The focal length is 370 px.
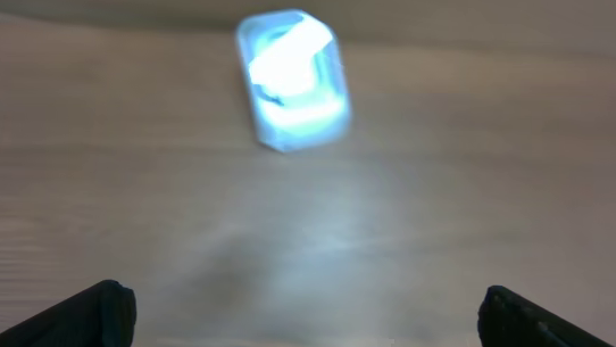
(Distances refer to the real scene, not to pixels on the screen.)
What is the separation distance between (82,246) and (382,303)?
0.329 meters

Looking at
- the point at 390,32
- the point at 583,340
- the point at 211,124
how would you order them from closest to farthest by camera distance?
the point at 583,340, the point at 211,124, the point at 390,32

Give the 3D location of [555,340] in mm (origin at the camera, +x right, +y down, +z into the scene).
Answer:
(46, 31, 69)

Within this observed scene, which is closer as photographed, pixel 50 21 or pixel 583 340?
pixel 583 340

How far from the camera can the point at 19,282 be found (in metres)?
0.373

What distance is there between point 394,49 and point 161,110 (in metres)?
0.316

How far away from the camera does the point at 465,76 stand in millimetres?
502

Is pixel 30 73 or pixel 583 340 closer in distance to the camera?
pixel 583 340

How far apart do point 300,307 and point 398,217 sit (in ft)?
0.495

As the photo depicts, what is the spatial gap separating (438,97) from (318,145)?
6.93 inches

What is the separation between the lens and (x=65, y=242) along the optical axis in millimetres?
389

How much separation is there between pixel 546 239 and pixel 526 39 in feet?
0.871

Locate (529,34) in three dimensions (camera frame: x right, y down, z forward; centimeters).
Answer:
(29.4, -18.4, 48.9)

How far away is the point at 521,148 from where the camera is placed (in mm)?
478

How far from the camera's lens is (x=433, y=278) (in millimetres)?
417

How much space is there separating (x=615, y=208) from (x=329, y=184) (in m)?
0.366

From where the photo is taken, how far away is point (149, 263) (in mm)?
392

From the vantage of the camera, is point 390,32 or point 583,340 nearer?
point 583,340

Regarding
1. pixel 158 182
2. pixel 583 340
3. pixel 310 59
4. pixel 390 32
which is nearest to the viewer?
pixel 583 340

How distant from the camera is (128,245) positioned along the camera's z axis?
39.4 cm

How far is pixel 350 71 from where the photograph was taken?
0.487 metres

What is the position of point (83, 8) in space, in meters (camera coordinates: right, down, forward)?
(-0.282, -0.207, 0.455)

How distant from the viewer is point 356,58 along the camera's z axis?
493mm
